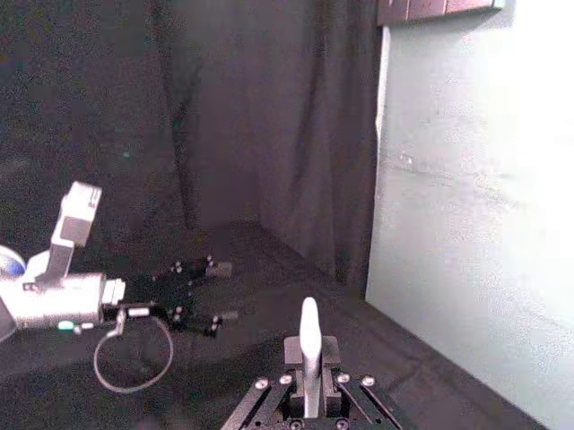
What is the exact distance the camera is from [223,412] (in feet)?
1.32

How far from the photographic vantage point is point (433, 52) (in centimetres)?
71.9

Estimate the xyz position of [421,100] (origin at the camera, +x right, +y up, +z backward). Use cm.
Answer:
(29.5, 25.1, -76.5)

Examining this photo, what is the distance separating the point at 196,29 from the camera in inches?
28.13

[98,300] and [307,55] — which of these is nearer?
[98,300]

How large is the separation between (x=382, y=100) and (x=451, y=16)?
8.73 inches

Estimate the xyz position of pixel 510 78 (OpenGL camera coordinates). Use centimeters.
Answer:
(39.1, 24.0, -61.0)

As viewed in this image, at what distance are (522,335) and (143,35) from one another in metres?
0.94

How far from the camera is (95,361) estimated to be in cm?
42.1

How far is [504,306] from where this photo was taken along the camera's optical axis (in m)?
0.70

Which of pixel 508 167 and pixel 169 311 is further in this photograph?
pixel 508 167

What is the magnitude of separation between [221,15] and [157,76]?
18.3 centimetres

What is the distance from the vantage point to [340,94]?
83.3cm

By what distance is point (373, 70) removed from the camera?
31.90 inches

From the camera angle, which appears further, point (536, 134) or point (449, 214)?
point (449, 214)

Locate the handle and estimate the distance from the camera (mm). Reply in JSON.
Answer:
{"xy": [308, 340], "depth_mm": 143}

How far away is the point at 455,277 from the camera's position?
2.559ft

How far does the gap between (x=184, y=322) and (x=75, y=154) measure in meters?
0.50
